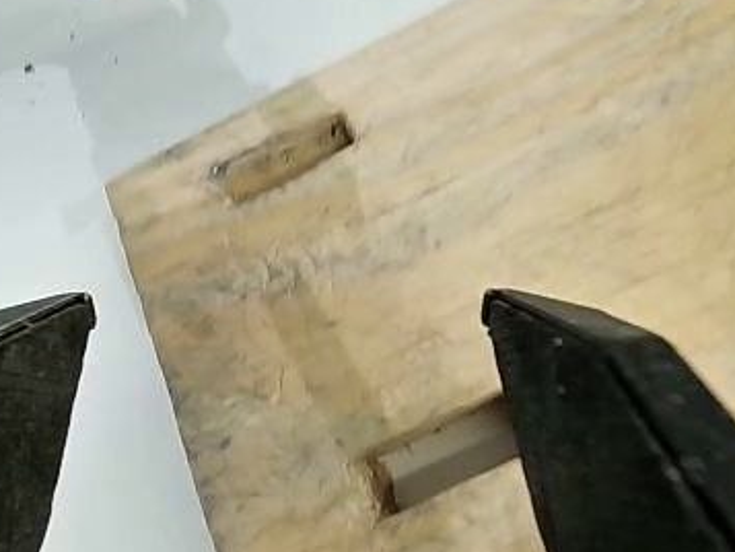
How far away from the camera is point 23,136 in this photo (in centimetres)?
24.3

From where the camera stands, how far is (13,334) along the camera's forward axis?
0.073 metres

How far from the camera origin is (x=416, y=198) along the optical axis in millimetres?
162

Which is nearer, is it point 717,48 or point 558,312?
point 558,312

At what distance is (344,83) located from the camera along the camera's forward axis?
0.193 m

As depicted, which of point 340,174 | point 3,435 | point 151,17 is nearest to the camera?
point 3,435

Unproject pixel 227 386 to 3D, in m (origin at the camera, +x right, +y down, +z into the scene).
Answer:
(-0.034, 0.026, 0.147)

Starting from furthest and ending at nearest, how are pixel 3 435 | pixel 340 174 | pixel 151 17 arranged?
pixel 151 17 > pixel 340 174 > pixel 3 435

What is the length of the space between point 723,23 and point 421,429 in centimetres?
12.6

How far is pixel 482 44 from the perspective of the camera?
7.28 inches

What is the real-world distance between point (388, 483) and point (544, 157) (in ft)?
0.284

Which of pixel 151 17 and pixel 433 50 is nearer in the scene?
pixel 433 50

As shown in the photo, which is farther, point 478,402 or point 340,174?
point 340,174

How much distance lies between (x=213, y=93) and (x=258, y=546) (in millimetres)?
163

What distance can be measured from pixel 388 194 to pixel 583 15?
0.075 metres

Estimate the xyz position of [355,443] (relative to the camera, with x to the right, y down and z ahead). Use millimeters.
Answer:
(-3, 36, 134)

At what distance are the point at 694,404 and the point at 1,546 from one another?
0.248 feet

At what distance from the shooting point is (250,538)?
129 millimetres

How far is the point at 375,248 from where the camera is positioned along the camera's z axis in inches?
6.21

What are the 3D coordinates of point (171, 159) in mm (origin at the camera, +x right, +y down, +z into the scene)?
(-63, -37, 194)

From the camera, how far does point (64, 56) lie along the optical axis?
0.262 m

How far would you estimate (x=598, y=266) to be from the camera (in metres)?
0.142

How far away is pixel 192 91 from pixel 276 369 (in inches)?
5.26
